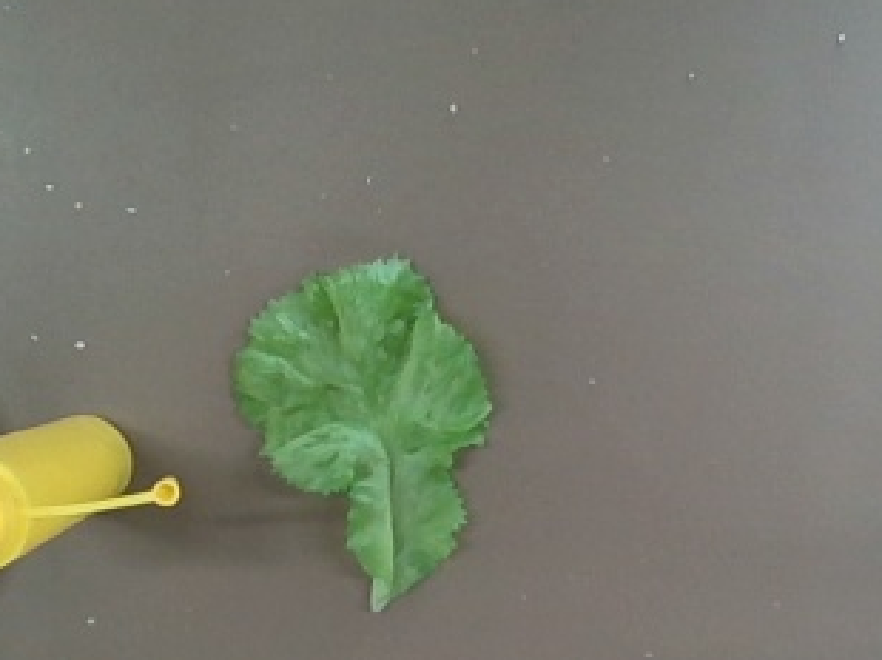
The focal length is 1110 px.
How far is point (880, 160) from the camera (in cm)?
52.5
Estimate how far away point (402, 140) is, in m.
0.526
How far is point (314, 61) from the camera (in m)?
0.520
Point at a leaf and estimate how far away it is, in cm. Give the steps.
Location: (362, 391)
Edges: (293, 294), (460, 531)
Size in the image = sqrt((460 - 293)^2 + (531 - 294)^2) = 290 px
True size: about 14.3 cm
Depth = focal length * true size / size in the image = 1110 * 14.3 / 290 = 54.7 cm
